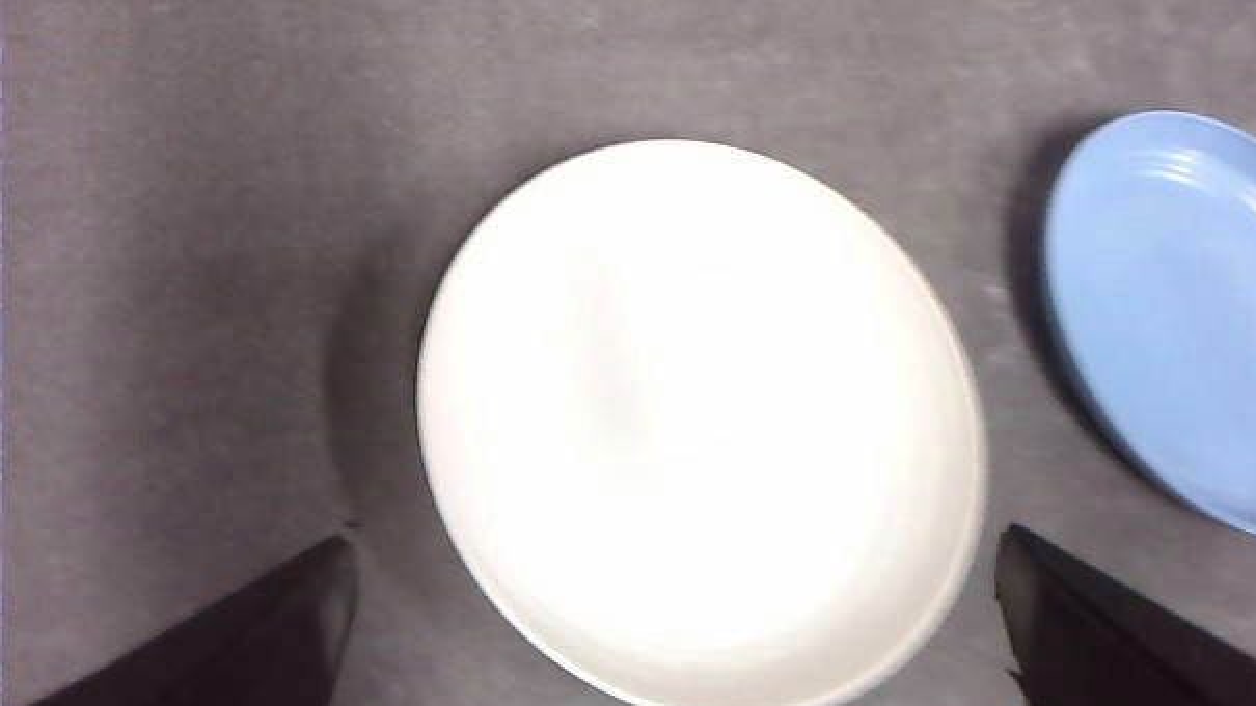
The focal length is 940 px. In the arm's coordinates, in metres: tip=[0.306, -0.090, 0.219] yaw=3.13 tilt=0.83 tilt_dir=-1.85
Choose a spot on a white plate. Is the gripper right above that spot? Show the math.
White plate: pixel (702, 422)
Going straight down, the gripper lands at: (512, 685)
Error right in the picture ≈ 0.062 m
Error up in the picture ≈ 0.091 m
Picture right, in the arm's axes = (cos(yaw), sin(yaw)) = (cos(3.13), sin(3.13)) = (-1.000, 0.012)
Picture up, in the arm's axes = (-sin(yaw), cos(yaw)) = (-0.012, -1.000)
Move = error right × picture right + error up × picture up = 0.062 × (-1.000, 0.012) + 0.091 × (-0.012, -1.000) = (-0.063, -0.090) m
Target = tip + move = (0.306, -0.090) + (-0.063, -0.090) = (0.243, -0.180) m
Length of the move = √((-0.063)² + (-0.090)²) = 0.110 m
Lined up (within 0.02 m)? 0.110 ≥ 0.02, so no
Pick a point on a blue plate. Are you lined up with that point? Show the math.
Blue plate: pixel (1188, 231)
Going straight down, the gripper lands at: (512, 685)
Error right in the picture ≈ 0.305 m
Error up in the picture ≈ 0.208 m
Picture right, in the arm's axes = (cos(yaw), sin(yaw)) = (cos(3.13), sin(3.13)) = (-1.000, 0.012)
Picture up, in the arm's axes = (-sin(yaw), cos(yaw)) = (-0.012, -1.000)
Move = error right × picture right + error up × picture up = 0.305 × (-1.000, 0.012) + 0.208 × (-0.012, -1.000) = (-0.307, -0.204) m
Target = tip + move = (0.306, -0.090) + (-0.307, -0.204) = (-0.001, -0.294) m
Length of the move = √((-0.307)² + (-0.204)²) = 0.369 m
Lined up (within 0.02 m)? 0.369 ≥ 0.02, so no
